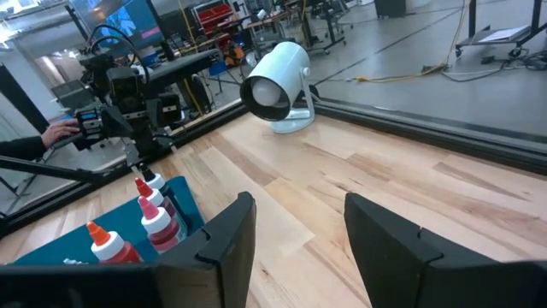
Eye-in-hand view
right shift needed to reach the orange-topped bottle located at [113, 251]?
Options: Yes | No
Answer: No
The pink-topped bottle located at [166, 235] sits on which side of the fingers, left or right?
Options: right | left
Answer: left
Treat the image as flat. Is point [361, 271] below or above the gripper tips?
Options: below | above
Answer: below
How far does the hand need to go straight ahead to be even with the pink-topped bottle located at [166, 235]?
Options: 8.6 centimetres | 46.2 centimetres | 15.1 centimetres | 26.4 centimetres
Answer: 15.1 centimetres
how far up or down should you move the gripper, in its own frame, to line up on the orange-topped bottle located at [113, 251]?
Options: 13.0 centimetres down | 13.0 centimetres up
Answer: 13.0 centimetres down
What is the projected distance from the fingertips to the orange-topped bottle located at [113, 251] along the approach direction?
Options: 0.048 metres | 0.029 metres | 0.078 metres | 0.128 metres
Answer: 0.128 metres
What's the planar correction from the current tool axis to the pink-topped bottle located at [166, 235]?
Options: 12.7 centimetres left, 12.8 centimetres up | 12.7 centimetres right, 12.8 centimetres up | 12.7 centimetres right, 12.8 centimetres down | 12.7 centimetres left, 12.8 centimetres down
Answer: 12.7 centimetres left, 12.8 centimetres down
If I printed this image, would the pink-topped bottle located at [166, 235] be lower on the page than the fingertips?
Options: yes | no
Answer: yes
